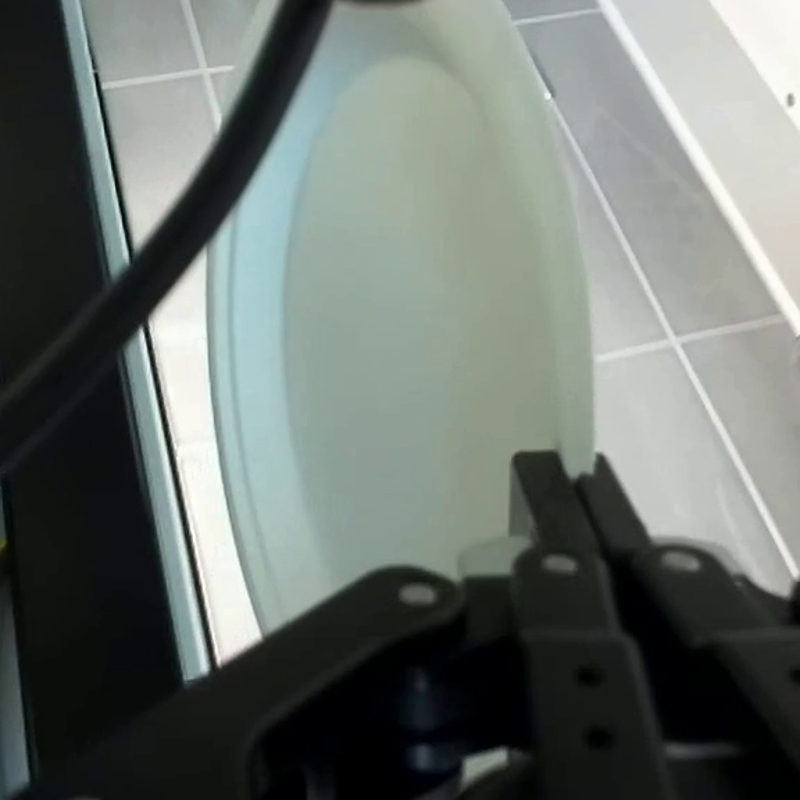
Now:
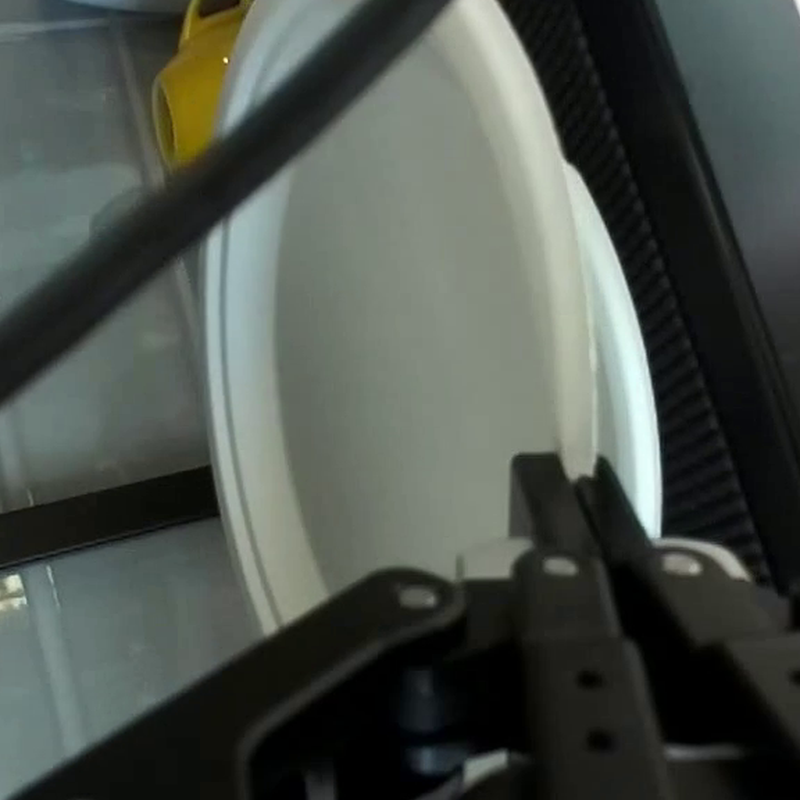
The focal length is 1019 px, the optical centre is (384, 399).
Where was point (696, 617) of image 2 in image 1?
on the gripper
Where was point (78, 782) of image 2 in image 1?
on the gripper
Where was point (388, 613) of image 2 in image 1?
on the gripper
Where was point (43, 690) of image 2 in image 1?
out of view
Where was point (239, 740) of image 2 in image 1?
on the gripper
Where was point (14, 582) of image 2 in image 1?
out of view
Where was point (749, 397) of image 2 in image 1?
out of view
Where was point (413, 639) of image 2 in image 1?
on the gripper
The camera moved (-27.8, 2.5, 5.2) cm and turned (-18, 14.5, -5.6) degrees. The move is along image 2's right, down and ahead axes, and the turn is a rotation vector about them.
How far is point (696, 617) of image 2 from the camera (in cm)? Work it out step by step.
Match in image 1: it moves with the camera, so can't triangulate
Estimated depth: about 11.4 cm
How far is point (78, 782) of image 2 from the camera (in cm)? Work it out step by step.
Match in image 1: it moves with the camera, so can't triangulate
Estimated depth: about 9.0 cm
